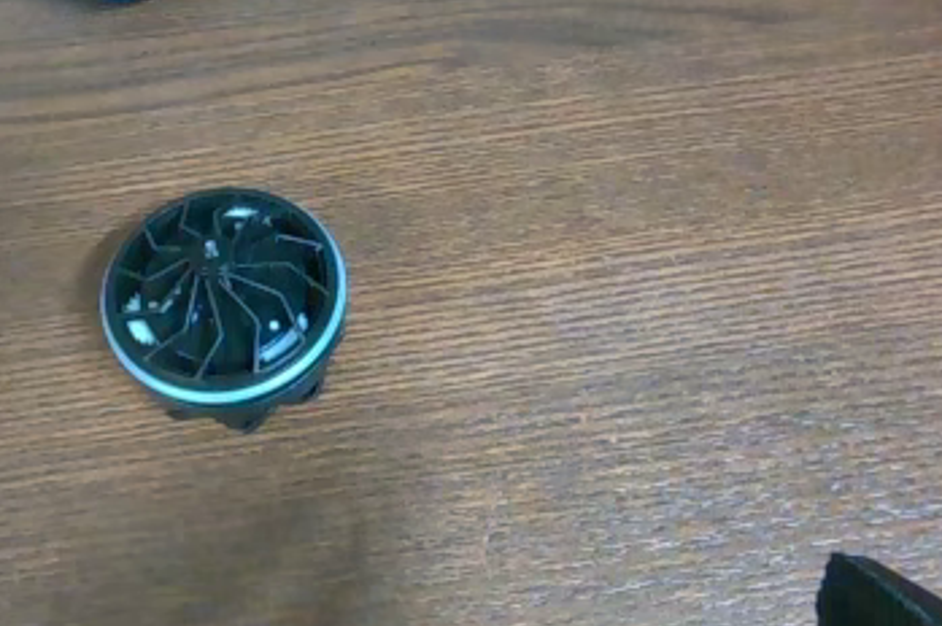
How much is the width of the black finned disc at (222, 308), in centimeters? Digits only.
5.2
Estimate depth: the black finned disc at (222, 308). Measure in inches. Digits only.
7.3
